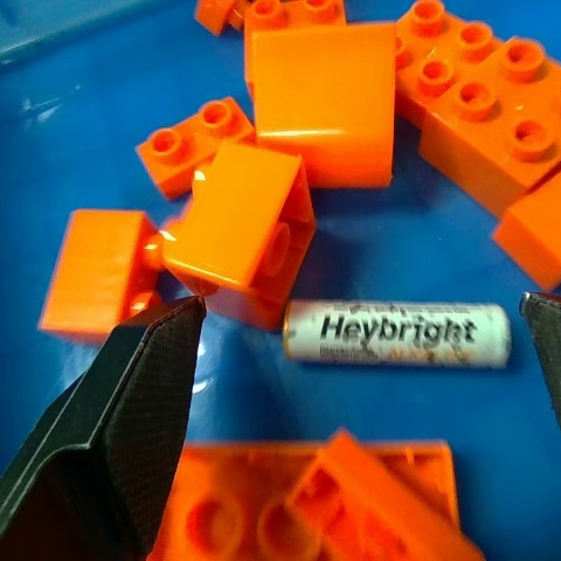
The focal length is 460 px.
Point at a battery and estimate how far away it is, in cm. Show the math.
Position in the image: (397, 334)
Edge pixels: (283, 330), (511, 336)
Apparent size = sqrt((511 - 283)**2 + (336 - 330)**2) = 228 px
Actual size ~ 5.0 cm
Depth = focal length * actual size / apparent size = 460 * 5.0 / 228 = 10.1 cm
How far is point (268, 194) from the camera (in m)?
0.09
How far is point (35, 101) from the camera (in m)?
0.15
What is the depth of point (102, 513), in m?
0.06
